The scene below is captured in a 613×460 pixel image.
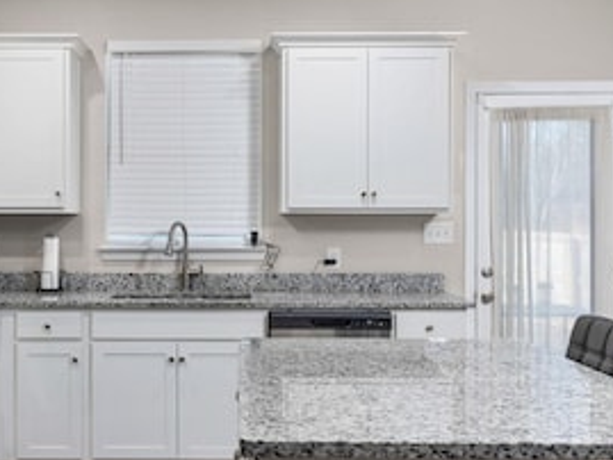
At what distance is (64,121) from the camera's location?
13.2 feet

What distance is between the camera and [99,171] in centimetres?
437

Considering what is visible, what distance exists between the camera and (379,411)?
64.1 inches

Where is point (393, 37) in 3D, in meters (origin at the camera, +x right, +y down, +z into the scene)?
(0.44, -1.00, 4.22)

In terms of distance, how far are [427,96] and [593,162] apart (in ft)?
3.53

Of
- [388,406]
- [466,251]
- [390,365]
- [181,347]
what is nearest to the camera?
[388,406]

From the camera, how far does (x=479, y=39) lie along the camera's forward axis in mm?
4589

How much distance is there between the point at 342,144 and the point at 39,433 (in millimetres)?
2136

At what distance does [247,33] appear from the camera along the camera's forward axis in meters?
4.44

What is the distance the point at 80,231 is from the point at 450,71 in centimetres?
219

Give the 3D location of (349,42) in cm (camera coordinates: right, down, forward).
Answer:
(21, -98, 421)

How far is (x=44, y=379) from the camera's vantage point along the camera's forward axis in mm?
3763

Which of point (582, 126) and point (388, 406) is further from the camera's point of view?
point (582, 126)

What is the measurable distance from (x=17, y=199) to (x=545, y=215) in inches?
114

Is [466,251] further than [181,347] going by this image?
Yes

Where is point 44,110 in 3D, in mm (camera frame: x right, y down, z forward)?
(-1370, -625, 4004)

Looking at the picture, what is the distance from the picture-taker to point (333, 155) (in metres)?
4.23

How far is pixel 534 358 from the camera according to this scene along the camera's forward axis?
2.35m

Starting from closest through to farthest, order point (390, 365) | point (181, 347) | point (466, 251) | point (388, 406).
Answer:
point (388, 406)
point (390, 365)
point (181, 347)
point (466, 251)

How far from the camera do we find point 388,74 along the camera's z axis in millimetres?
4237

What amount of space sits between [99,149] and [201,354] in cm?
136

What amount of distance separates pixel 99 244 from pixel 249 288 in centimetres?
88

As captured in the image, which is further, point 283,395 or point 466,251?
point 466,251
